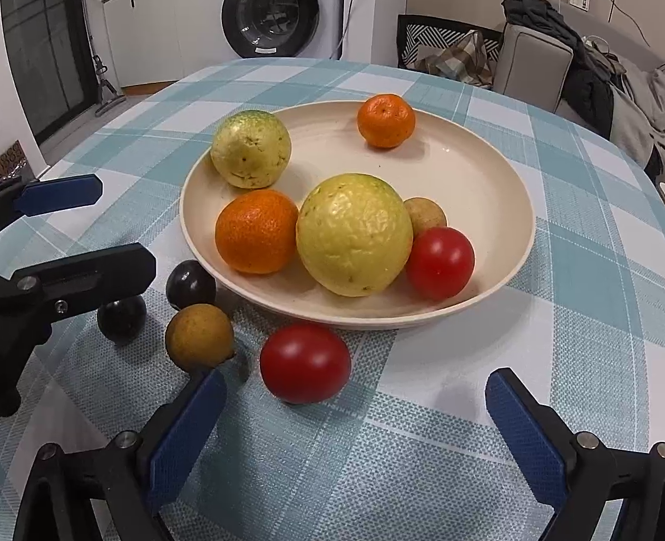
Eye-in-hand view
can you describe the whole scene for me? a table with a blue and white checked cloth has a cream plate holding yellow, orange, brown and red round fruit. two dark fruits, a brown one and a red tomato sit on the cloth beside the plate, with black and blue gripper fingers around them. behind the table there's a front-loading washing machine and a grey sofa with clothes on it.
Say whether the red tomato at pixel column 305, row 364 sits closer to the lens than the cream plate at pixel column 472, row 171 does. yes
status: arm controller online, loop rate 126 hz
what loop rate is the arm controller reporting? 126 hz
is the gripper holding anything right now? no, it doesn't look like it's holding anything
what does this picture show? a plate of mixed round fruit on a checked tablecloth, with a few more pieces lying in front of it and gripper fingers at the edges.
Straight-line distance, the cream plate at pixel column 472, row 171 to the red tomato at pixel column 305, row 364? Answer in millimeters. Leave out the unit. 182
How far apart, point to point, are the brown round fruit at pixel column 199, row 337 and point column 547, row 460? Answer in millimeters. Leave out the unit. 117
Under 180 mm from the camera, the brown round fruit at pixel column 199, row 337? yes
